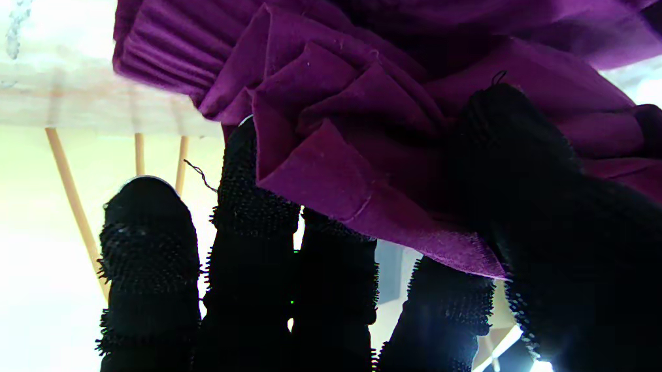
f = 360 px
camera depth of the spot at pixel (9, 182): 37.6 centimetres
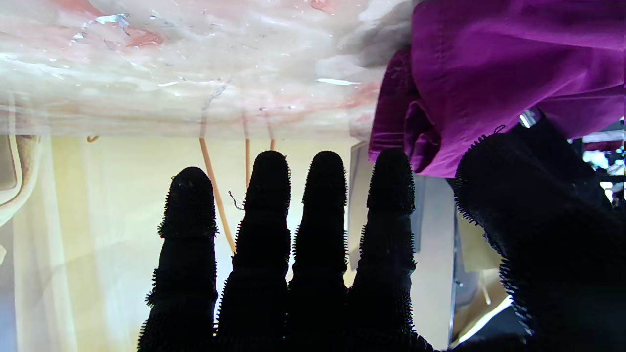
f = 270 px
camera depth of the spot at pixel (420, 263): 100.1 centimetres
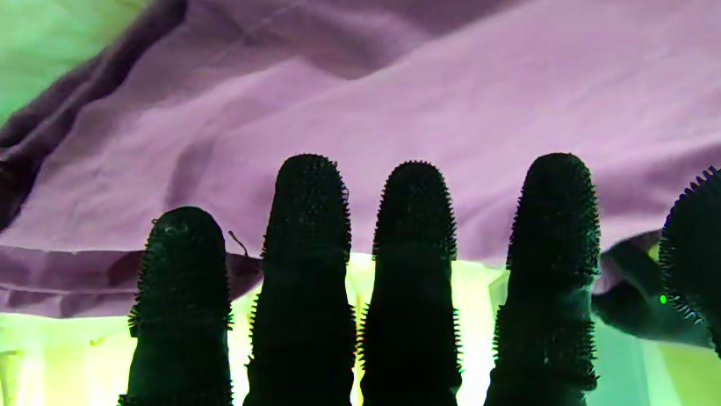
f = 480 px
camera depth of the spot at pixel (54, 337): 51.1 centimetres
